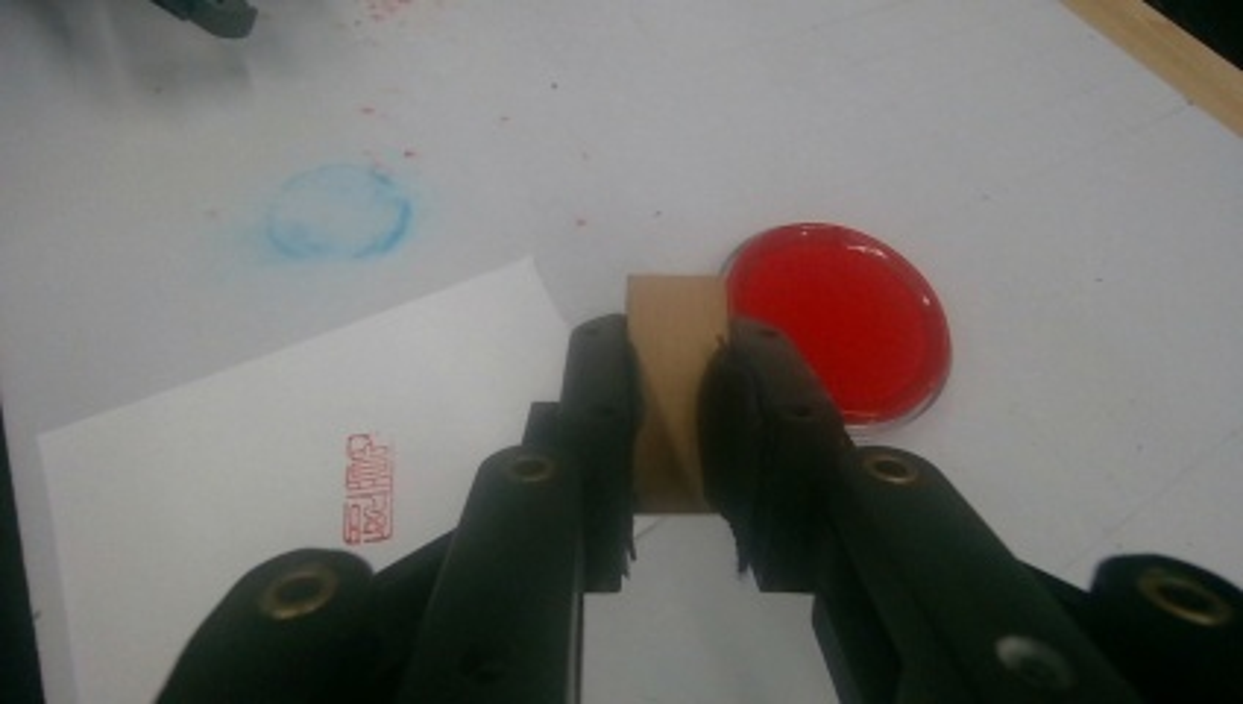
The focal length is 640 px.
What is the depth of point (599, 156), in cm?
25.1
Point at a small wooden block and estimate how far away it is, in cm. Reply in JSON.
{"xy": [675, 303], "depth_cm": 10.4}
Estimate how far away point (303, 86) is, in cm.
25.3
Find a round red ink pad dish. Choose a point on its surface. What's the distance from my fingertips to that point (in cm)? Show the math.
Where the fingertips would meet: pixel (670, 388), depth ≈ 11.2 cm
Round red ink pad dish: pixel (822, 283), depth ≈ 21.5 cm
Ahead = object depth − fingertip depth = 21.5 − 11.2 = 10.3 cm
Right of the fingertips ≈ 5.9 cm
Down from the fingertips ≈ -3.0 cm
Straight-line distance = √(ahead² + right² + down²) = √(10.3² + 5.9² + (-3.0)²) = 12.2 cm
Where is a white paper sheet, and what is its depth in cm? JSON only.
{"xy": [203, 479], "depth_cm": 17.6}
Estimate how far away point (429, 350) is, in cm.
20.2
